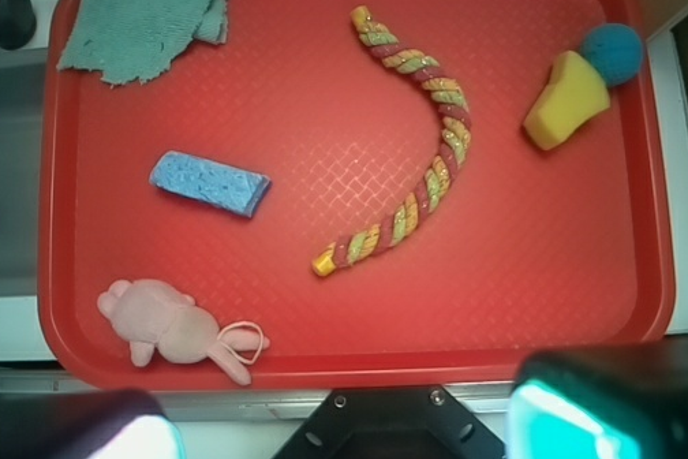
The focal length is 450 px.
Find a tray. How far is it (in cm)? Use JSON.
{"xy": [537, 268], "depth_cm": 28.9}
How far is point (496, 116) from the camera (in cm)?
29.7
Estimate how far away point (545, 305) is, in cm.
28.7
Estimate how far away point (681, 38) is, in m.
0.30
